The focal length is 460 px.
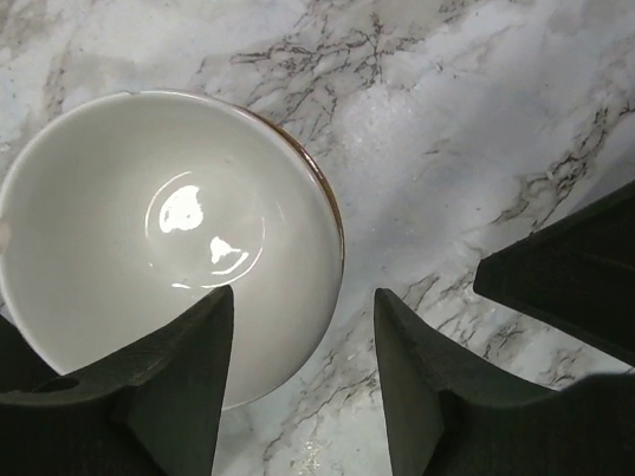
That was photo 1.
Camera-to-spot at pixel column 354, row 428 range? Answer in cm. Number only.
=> 24.9
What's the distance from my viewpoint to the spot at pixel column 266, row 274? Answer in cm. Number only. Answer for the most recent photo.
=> 20.3
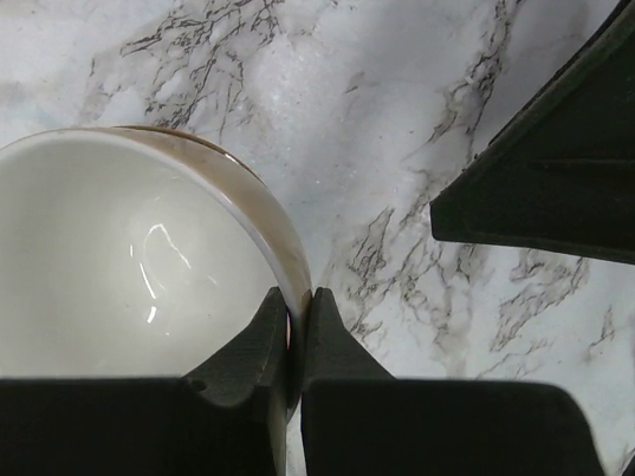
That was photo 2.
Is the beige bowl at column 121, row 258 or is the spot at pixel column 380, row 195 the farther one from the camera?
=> spot at pixel column 380, row 195
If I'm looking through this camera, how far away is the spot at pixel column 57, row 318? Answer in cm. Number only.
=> 15.8
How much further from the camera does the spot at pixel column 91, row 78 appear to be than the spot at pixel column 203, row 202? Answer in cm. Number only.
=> 7.0
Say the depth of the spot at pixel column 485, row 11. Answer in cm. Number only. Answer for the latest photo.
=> 23.9
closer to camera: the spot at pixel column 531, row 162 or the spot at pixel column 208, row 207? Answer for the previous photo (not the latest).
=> spot at pixel column 208, row 207
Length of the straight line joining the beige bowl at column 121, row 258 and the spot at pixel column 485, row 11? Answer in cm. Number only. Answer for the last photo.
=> 21.5
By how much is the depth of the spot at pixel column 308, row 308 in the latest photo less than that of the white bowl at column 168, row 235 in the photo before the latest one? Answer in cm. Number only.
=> 7.7
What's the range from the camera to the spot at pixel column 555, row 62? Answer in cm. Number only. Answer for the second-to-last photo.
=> 23.6
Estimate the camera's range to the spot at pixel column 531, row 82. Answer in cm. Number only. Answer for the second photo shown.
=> 24.5
